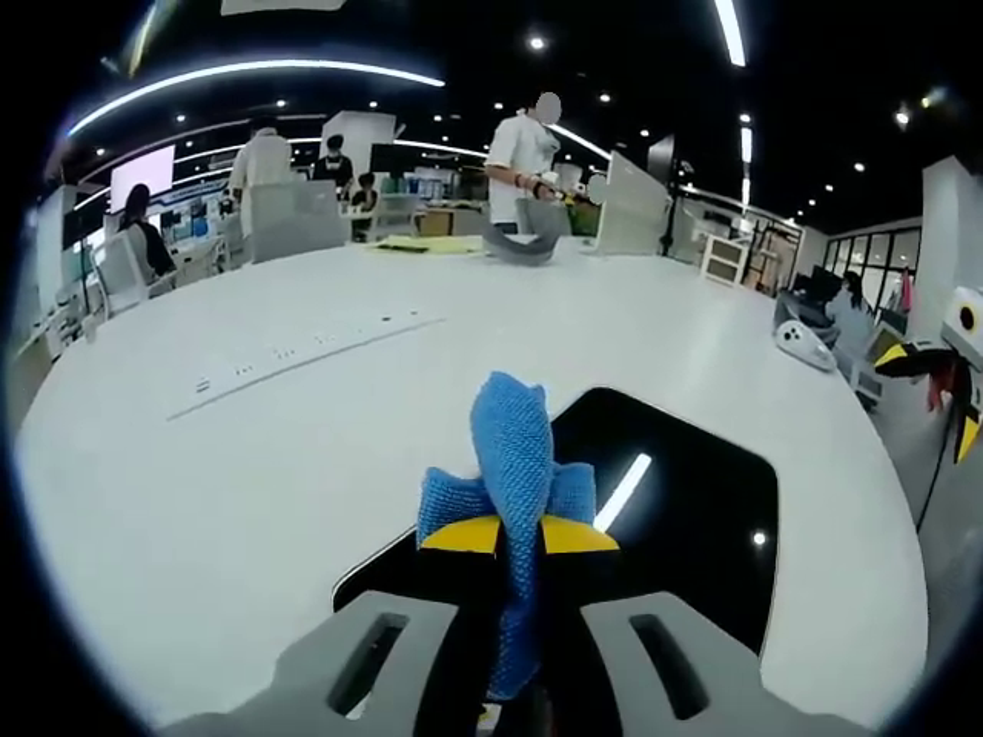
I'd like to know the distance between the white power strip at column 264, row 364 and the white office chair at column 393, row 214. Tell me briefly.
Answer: That's roughly 2823 mm.
